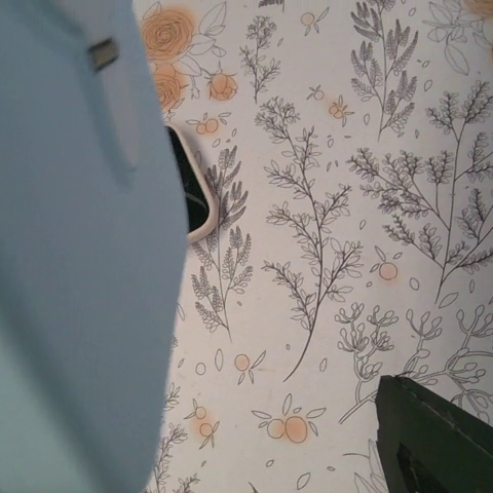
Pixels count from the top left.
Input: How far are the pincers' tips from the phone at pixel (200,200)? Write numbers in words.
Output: sixteen centimetres
